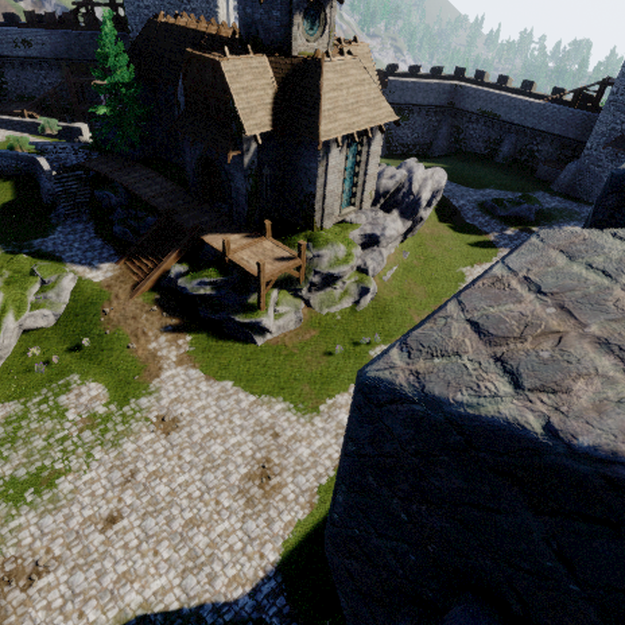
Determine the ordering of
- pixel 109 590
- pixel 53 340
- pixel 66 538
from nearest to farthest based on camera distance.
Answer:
pixel 109 590 < pixel 66 538 < pixel 53 340

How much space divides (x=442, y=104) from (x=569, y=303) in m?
59.3

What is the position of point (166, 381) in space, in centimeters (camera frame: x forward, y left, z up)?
(2226, 756, -359)

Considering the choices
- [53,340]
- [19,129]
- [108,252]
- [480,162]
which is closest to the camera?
[53,340]

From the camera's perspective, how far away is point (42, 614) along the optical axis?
14435 mm

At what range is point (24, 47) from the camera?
46.7 m

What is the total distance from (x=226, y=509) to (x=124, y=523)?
3.93 m

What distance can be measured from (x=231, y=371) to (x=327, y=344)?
5.80 metres

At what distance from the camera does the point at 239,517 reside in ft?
56.6

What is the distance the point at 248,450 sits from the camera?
1953cm

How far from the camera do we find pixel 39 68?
159 feet

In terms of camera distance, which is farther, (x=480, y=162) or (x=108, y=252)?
(x=480, y=162)

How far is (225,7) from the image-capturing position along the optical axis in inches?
1831

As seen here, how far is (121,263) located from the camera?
26.6 metres

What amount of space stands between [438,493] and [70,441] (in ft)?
72.2

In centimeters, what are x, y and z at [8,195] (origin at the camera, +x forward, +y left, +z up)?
(3154, 2242, 861)

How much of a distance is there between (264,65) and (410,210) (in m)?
13.3

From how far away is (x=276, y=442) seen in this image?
1995 centimetres

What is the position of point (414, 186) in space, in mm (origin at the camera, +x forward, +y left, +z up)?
(29985, -7082, 8769)

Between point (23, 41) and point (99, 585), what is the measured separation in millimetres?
55368

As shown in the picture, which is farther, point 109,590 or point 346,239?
point 346,239

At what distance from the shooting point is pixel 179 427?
66.4 feet

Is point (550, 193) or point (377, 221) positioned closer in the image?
point (377, 221)
